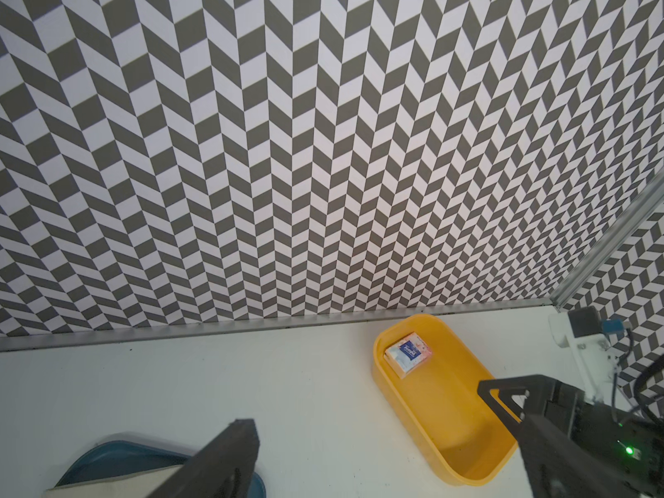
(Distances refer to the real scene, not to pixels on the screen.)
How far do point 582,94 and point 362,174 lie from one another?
32.2 cm

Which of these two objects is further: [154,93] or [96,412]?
[96,412]

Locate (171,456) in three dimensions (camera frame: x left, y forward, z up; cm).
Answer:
(20.1, 37.2, -24.7)

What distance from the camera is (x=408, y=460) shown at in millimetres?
388

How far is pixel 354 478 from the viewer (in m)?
0.37

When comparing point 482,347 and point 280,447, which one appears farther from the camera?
point 482,347

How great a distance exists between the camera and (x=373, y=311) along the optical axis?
1.888 feet

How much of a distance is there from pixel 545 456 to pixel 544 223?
0.59 meters

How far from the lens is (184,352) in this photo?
47.5 centimetres

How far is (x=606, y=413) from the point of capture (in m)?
0.20

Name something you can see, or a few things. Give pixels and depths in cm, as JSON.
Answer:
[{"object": "storage box", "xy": [449, 413], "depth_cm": 43.8}]

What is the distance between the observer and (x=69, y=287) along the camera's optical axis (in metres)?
0.42

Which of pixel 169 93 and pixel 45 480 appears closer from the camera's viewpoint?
pixel 169 93

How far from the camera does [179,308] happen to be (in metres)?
0.47

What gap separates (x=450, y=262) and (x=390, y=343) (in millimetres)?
193

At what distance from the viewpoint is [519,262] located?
0.57 m

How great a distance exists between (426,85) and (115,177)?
35.9 centimetres

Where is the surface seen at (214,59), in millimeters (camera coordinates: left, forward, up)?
(105, 278, 163)
